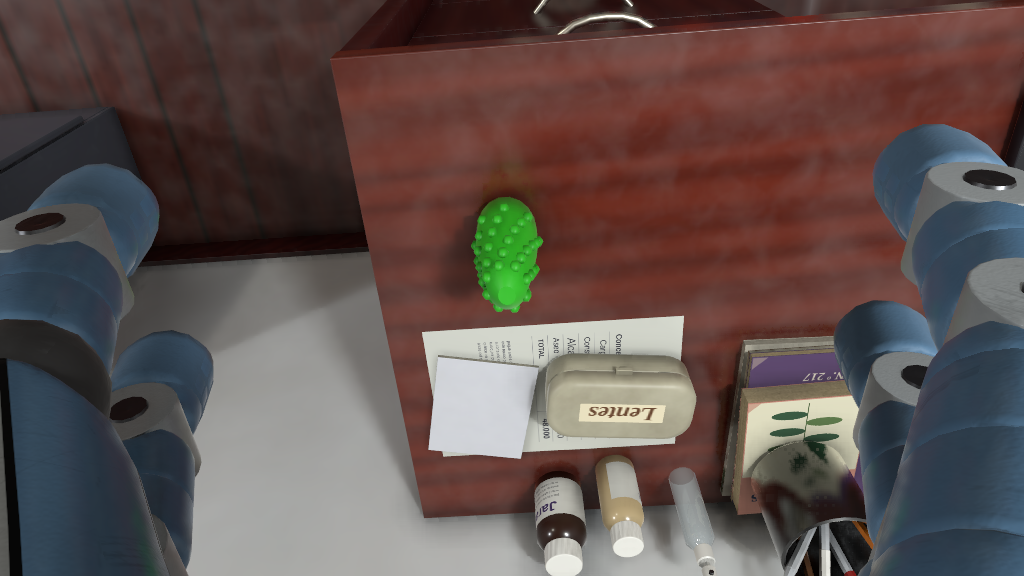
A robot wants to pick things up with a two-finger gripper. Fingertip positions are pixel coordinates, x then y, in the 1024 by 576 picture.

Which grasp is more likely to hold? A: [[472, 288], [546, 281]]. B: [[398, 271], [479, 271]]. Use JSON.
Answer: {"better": "A", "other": "finger_hits_object"}

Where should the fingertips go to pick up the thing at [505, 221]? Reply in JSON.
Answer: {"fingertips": [[467, 265], [548, 264]]}

